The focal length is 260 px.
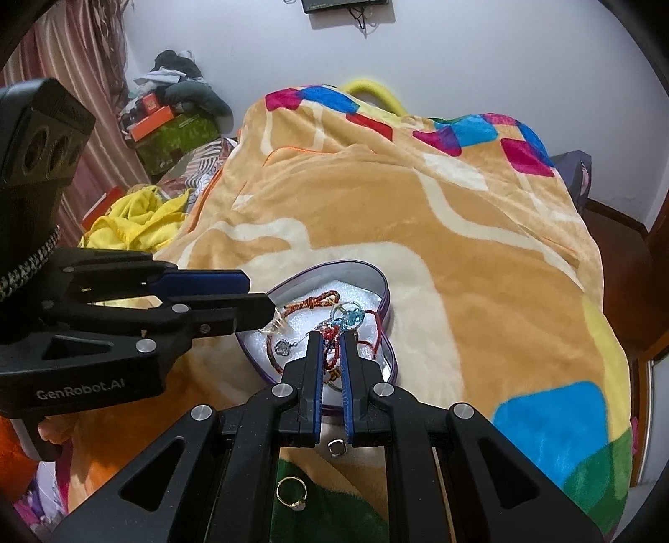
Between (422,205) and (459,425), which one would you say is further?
(422,205)

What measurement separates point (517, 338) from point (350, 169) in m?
0.218

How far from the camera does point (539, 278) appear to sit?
0.158 m

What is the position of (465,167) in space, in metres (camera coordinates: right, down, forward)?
(0.274, -0.214, 0.422)

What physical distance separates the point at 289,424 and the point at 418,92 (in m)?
1.389

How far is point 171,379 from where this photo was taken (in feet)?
0.505

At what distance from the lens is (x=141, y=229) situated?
436 mm

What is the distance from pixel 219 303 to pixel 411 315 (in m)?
0.122

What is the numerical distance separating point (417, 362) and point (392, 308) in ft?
0.143

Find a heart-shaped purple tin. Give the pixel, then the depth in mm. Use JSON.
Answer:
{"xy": [365, 270], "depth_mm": 170}

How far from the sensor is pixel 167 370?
0.224 ft

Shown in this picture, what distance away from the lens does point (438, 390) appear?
131 mm

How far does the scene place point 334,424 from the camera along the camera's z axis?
0.129 metres

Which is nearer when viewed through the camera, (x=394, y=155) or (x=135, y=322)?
(x=135, y=322)

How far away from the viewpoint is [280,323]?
0.164m

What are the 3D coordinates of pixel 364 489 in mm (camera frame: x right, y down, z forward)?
(20, 108, 97)

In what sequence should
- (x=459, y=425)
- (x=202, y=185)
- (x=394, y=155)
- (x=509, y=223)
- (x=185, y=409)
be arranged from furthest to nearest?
(x=202, y=185)
(x=394, y=155)
(x=509, y=223)
(x=185, y=409)
(x=459, y=425)

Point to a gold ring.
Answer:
(292, 493)

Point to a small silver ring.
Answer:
(335, 446)

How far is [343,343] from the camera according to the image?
0.110 meters
